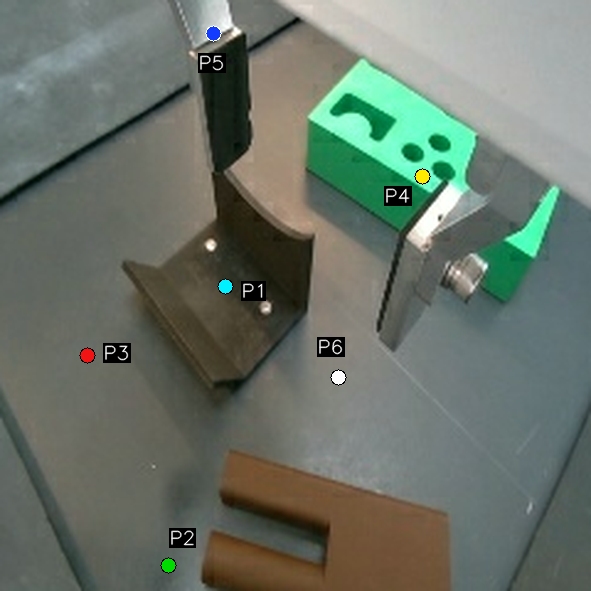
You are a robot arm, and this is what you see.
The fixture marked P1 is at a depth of 345 millimeters.
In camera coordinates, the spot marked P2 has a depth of 250 millimeters.
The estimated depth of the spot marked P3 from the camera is 316 millimeters.
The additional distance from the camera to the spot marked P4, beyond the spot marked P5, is 217 millimeters.
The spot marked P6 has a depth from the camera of 317 millimeters.
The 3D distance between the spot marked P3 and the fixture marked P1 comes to 123 millimeters.
